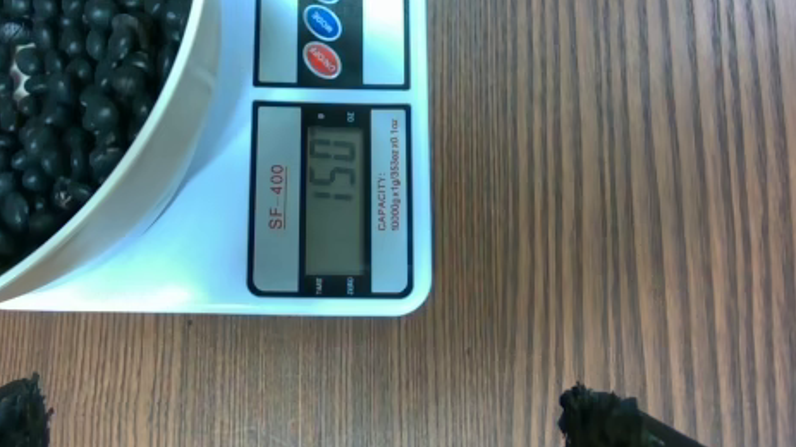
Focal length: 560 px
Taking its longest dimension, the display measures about 2.0 in.
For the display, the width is 0.8 in.
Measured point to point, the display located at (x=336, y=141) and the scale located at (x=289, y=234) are 1.4 in apart.
